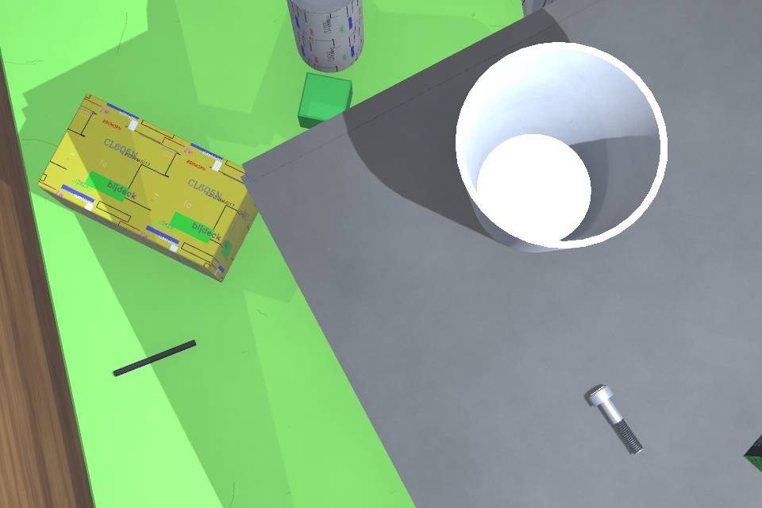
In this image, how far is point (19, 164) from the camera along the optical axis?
0.972 meters

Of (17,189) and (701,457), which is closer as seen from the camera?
(701,457)

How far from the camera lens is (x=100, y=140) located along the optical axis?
0.815 meters

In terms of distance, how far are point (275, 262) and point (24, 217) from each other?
0.225 metres

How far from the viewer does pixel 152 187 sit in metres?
0.810

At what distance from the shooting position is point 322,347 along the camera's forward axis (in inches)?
34.14

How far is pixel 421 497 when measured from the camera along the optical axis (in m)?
0.562

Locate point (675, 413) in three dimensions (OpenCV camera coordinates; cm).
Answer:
(14.5, 7.9, 56.8)

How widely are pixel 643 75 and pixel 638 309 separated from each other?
122 millimetres

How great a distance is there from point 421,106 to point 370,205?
0.190 ft

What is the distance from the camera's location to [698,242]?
58.2cm

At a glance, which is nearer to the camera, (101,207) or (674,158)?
(674,158)

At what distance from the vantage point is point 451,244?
1.909 ft

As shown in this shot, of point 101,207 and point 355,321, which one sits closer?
point 355,321

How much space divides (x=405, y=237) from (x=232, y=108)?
35.5 centimetres

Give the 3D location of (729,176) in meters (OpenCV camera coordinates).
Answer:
(0.178, -0.039, 0.587)

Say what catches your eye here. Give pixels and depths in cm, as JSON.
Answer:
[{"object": "cup", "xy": [559, 148], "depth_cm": 58.6}]

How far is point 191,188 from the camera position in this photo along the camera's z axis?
81.0 centimetres
